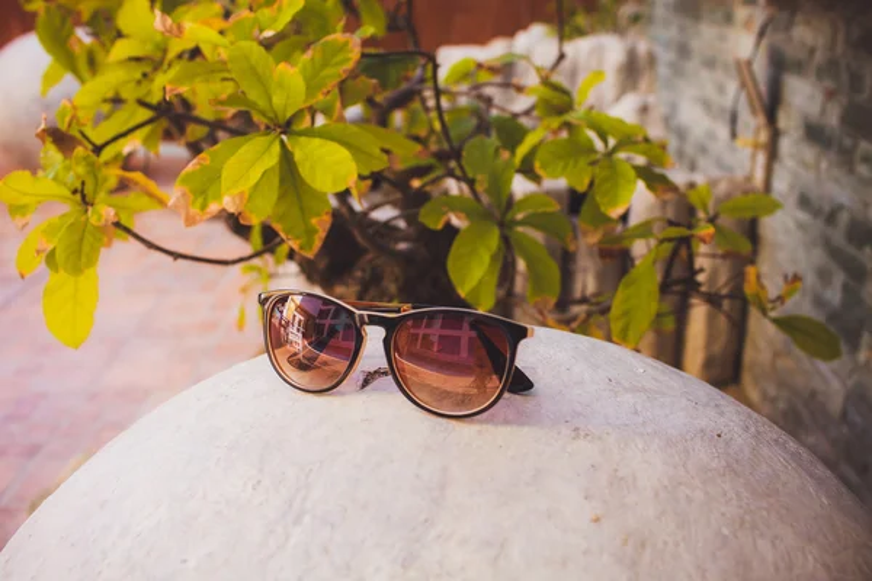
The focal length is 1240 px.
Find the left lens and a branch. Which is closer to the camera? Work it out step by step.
Left lens: at (451, 360), depth ≈ 63.4 cm
Branch: at (194, 256), depth ≈ 87.4 cm
Depths: 63.4 < 87.4
Closer to the camera: left lens
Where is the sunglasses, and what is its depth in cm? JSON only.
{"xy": [412, 343], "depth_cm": 64.1}
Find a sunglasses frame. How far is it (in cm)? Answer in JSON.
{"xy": [391, 324], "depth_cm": 64.4}
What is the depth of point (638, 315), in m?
0.842
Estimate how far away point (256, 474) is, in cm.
59.6
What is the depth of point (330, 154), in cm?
67.5
